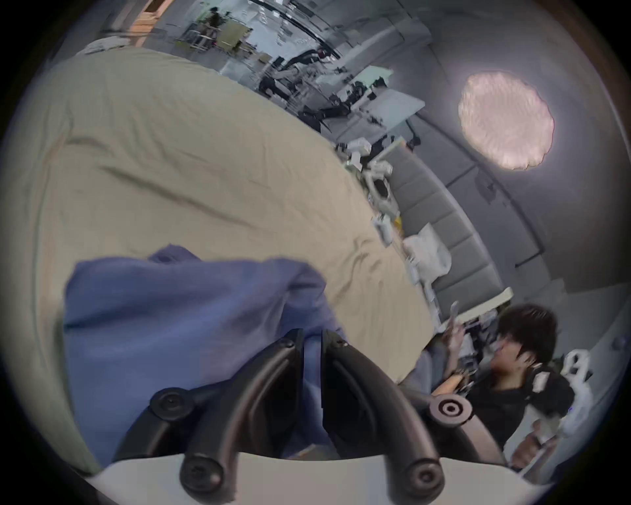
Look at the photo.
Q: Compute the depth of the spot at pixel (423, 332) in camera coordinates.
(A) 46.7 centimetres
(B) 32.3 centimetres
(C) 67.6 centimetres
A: (A)
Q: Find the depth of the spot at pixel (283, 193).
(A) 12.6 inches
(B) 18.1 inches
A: (A)
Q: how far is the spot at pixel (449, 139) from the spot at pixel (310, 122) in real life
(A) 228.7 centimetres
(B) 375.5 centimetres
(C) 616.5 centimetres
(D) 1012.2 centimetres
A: (C)
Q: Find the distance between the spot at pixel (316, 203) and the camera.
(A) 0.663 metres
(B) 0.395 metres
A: (B)
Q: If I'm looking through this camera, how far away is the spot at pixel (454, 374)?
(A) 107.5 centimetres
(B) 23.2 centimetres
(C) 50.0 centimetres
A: (C)
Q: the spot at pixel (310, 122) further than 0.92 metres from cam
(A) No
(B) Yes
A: (B)
